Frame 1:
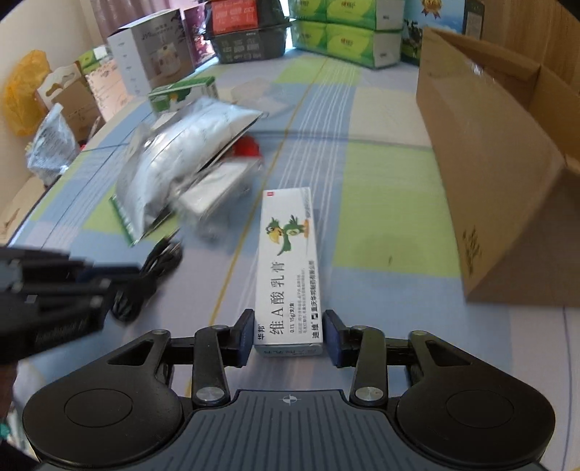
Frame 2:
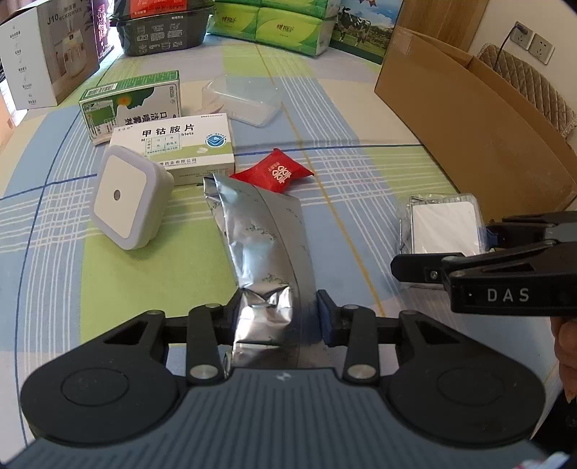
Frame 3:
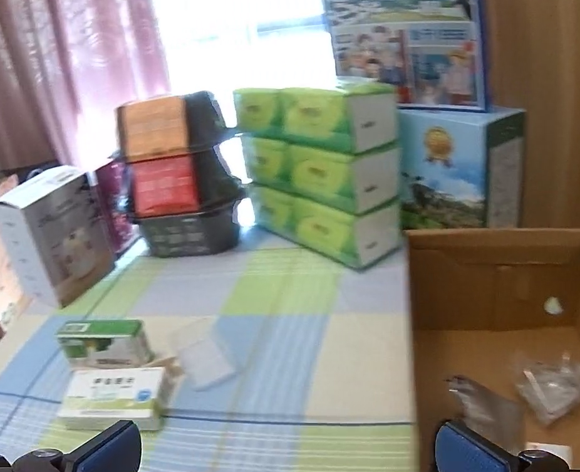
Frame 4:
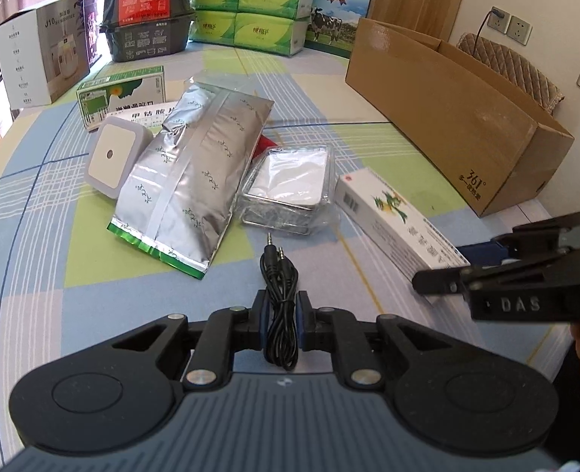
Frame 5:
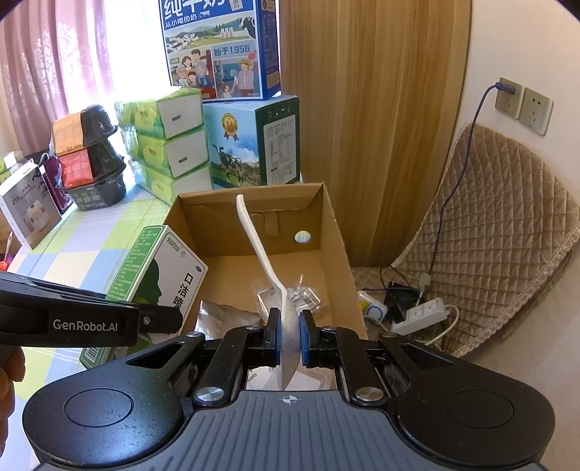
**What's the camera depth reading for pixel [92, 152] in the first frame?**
approximately 377 millimeters

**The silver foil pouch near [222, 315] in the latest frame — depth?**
approximately 317 millimeters

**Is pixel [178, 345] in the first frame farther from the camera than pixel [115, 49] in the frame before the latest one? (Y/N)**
N

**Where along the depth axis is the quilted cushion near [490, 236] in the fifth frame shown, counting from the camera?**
approximately 487 millimeters

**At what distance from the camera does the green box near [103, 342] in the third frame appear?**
approximately 515 millimeters

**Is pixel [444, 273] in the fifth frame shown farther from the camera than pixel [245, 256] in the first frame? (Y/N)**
Y

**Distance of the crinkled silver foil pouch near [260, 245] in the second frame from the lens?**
approximately 127 millimeters

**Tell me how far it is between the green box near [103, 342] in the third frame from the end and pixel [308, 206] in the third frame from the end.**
approximately 344 millimeters

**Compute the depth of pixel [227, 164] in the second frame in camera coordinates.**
approximately 221 millimeters

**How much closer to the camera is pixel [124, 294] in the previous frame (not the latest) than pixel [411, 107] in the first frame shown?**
170 millimeters

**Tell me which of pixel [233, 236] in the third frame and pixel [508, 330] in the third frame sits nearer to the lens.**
pixel [508, 330] in the third frame

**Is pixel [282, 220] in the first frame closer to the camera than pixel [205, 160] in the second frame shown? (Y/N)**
Y

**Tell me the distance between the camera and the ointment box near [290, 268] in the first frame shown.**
approximately 152 millimeters

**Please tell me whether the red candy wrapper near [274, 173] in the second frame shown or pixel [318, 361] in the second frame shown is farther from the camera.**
the red candy wrapper near [274, 173] in the second frame shown

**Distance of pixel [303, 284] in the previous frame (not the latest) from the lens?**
approximately 191 millimeters

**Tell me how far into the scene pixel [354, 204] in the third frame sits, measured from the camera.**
approximately 608 millimeters

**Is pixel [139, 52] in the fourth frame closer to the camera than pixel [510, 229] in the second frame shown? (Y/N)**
N

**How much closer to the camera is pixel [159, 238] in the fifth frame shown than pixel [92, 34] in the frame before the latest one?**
189 millimeters

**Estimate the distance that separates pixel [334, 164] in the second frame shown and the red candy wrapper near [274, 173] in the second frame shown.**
approximately 79 millimeters

